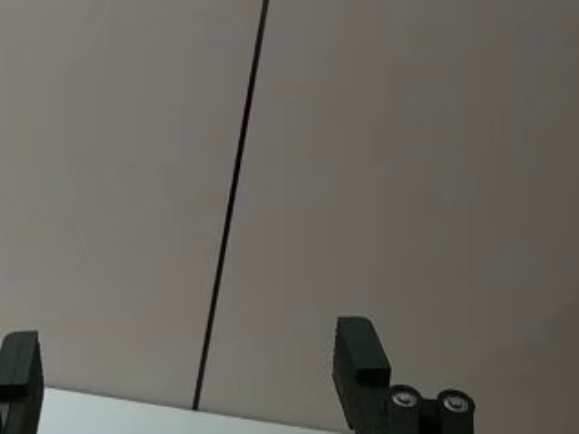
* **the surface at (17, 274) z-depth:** 51.8 centimetres
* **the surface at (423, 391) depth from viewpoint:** 57.8 centimetres
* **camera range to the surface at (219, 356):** 55.3 centimetres
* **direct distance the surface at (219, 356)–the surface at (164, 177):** 14.4 centimetres
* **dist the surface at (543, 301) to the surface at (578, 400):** 8.5 centimetres
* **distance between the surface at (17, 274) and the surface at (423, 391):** 31.7 centimetres
